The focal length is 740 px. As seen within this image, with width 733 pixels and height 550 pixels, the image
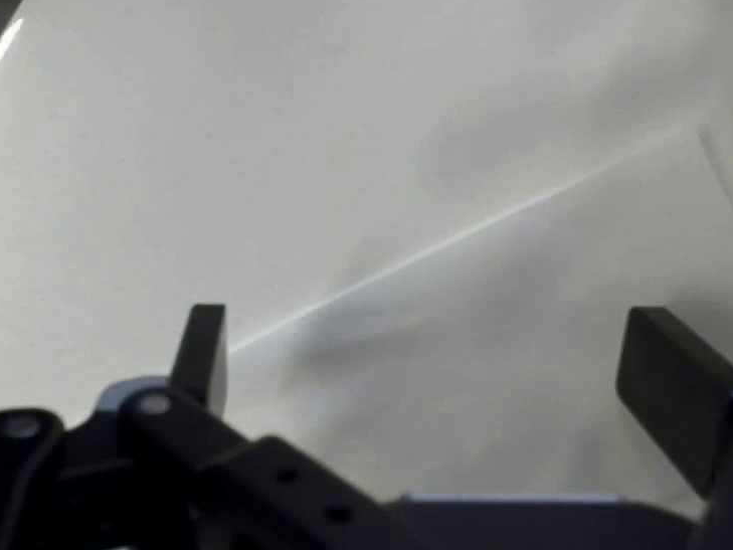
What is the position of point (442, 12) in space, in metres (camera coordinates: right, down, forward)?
(0.019, -0.066, 0.185)

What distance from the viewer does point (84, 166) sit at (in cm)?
18.4

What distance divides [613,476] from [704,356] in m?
0.067

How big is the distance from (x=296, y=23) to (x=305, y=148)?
32 millimetres

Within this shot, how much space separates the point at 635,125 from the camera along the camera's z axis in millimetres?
189

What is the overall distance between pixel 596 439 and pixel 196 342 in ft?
0.361

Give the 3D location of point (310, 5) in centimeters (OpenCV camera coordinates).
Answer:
(-1.4, -6.8, 18.4)

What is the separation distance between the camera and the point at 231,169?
18.6cm

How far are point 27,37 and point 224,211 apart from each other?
0.069m

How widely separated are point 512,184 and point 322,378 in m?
0.069

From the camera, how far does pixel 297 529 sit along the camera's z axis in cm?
8.3

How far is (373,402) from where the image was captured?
0.192 metres

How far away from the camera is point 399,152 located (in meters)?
0.187

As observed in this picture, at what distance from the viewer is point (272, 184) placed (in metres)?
0.187

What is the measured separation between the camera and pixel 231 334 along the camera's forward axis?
0.189m

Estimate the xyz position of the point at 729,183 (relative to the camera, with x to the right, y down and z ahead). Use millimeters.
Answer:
(88, -23, 191)

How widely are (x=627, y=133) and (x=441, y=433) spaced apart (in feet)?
0.289

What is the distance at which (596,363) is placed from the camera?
0.634 ft
